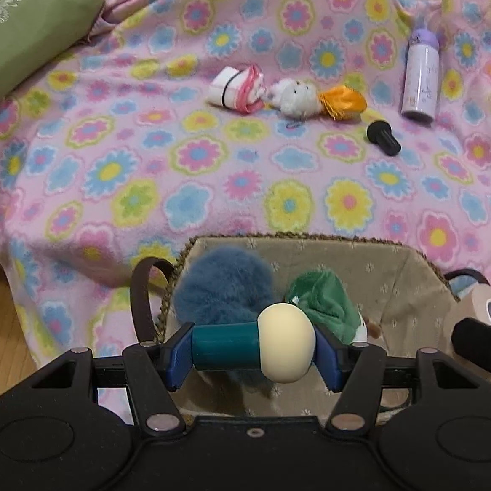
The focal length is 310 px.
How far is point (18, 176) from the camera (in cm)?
31.9
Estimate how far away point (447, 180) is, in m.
0.36
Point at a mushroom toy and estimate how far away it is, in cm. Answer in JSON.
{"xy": [254, 349], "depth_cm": 12.9}
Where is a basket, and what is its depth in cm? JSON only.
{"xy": [417, 276], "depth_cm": 27.7}
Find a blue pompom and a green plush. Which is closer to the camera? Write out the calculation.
Blue pompom: at (222, 286), depth ≈ 21.4 cm
Green plush: at (321, 298), depth ≈ 25.9 cm
Depths: 21.4 < 25.9
Answer: blue pompom
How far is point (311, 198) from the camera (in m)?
0.32
